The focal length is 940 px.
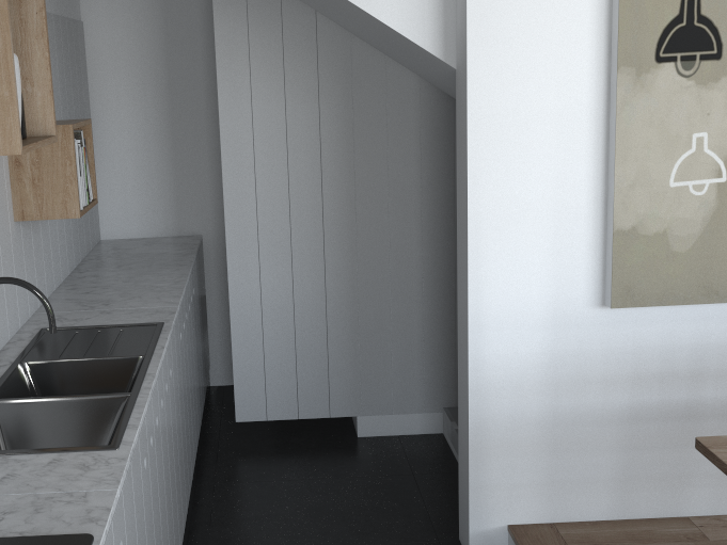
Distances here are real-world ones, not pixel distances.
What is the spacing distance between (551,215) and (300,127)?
1.46 metres

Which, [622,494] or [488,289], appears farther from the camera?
[622,494]

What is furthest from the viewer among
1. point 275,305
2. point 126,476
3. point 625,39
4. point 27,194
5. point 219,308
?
point 219,308

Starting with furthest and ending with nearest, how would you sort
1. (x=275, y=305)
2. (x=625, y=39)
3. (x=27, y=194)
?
(x=275, y=305) → (x=27, y=194) → (x=625, y=39)

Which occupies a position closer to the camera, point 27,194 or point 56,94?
point 27,194

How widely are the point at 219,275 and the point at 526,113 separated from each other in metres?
2.55

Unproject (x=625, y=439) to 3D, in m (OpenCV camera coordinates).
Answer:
(0.91, 0.59, 3.45)

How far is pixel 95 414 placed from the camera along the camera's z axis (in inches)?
103

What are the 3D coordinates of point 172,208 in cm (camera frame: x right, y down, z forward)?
(-106, -36, 516)

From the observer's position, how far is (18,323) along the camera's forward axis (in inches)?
132

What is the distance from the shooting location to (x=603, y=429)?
3.44 meters

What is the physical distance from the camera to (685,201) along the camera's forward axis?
323 cm

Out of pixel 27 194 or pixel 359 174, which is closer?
pixel 27 194

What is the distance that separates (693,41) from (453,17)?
2.49 feet

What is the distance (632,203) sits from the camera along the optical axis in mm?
3210

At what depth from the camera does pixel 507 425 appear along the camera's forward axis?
11.1 ft

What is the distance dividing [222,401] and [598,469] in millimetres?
2318

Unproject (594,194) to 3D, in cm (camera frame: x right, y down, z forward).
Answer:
(76, -26, 325)

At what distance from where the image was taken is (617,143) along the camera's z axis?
3.16 meters

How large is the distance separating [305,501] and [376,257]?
1181 mm

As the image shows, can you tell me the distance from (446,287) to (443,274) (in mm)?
64

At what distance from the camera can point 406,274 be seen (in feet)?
14.7

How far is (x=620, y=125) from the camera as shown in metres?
3.15
